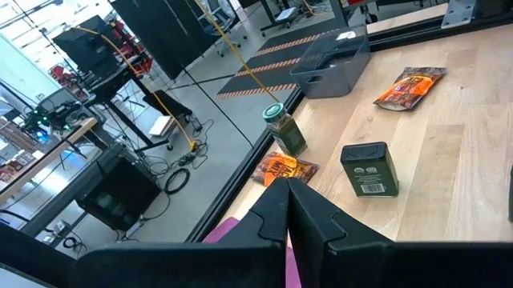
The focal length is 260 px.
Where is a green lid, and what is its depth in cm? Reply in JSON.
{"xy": [275, 112], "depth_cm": 47.9}
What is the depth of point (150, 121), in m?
3.62
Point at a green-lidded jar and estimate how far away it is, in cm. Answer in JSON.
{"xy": [285, 132], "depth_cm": 49.3}
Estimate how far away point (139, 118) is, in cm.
373.4
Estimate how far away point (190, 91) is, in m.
4.50
